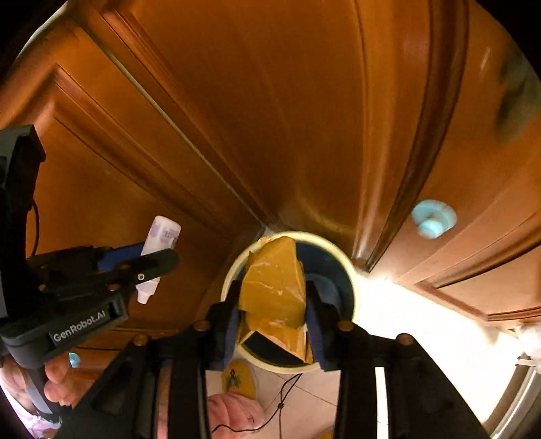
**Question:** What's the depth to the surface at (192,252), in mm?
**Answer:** 395 mm

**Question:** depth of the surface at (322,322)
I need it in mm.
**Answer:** 82 mm

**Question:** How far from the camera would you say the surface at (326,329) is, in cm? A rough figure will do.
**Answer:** 8 cm

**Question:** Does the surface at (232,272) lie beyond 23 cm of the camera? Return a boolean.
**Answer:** true

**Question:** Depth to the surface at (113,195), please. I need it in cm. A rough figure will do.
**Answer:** 22 cm

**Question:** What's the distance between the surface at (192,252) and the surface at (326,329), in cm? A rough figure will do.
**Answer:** 37 cm

